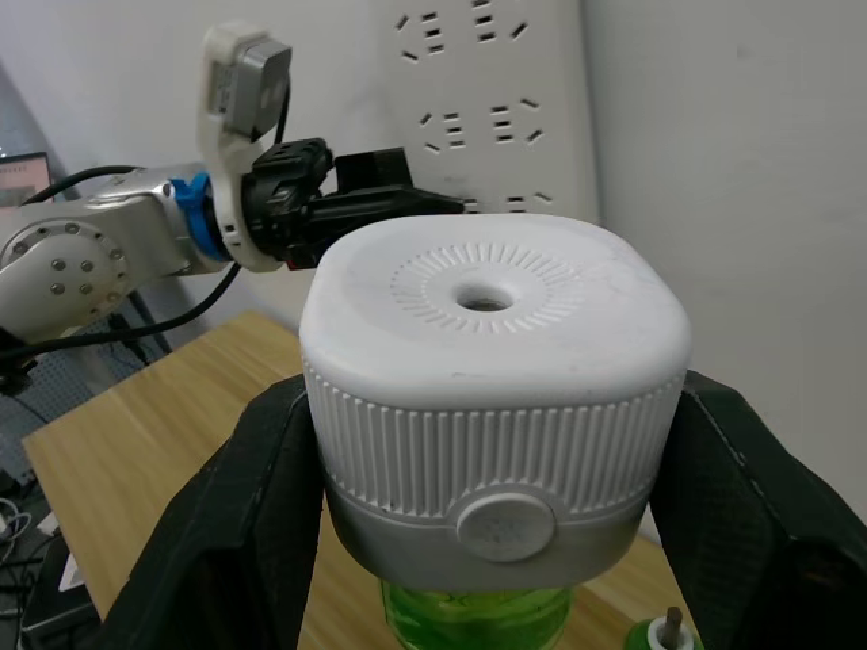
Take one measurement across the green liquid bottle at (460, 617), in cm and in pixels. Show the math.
Actual size ~ 3.3 cm
Endpoints: (385, 614), (563, 623)
Size in the image = sqrt((563 - 385)**2 + (623 - 614)**2) = 178 px
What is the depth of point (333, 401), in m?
0.07
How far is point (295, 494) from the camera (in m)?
0.07
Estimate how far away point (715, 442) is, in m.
0.07
